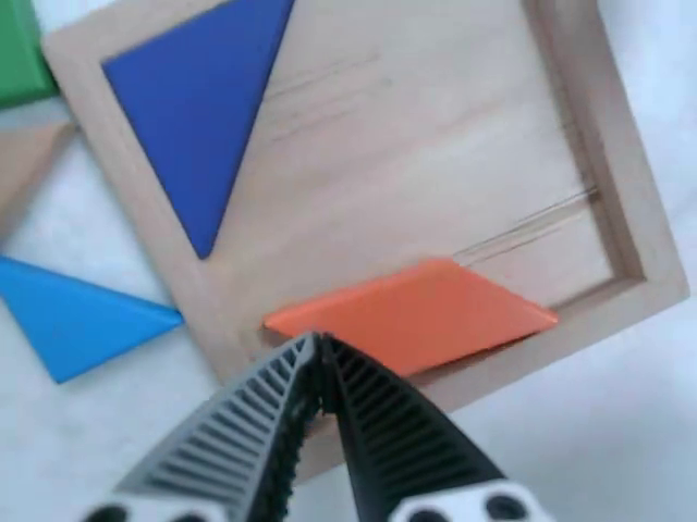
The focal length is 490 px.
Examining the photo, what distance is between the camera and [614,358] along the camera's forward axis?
0.437ft

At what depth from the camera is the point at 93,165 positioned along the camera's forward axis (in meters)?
0.12

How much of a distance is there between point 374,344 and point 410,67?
0.07 metres

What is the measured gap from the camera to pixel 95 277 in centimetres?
12.4

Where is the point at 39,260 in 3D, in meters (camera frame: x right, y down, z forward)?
(-0.077, 0.000, 0.123)

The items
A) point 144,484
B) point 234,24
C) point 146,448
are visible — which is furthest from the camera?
point 146,448

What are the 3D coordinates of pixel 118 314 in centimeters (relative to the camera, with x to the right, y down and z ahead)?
(-5.5, 1.3, 11.7)

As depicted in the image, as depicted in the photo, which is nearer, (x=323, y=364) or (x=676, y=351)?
(x=323, y=364)

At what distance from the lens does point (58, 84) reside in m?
0.11

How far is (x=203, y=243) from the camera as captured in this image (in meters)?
0.12

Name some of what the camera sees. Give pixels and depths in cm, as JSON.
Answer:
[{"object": "dark blue triangle", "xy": [197, 109], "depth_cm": 11.1}, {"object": "green square", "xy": [16, 56], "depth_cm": 10.7}, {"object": "orange parallelogram", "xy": [419, 318], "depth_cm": 12.5}, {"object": "square wooden tray", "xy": [610, 143], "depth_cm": 12.0}, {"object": "light blue triangle", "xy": [76, 315], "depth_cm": 11.7}]

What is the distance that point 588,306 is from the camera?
125 millimetres

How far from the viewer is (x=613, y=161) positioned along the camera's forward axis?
120mm

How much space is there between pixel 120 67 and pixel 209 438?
0.268 ft

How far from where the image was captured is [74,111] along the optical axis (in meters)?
0.11

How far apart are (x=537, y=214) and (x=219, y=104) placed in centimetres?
8.1

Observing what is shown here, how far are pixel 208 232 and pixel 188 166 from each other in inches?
0.61

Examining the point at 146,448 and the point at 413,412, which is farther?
the point at 146,448
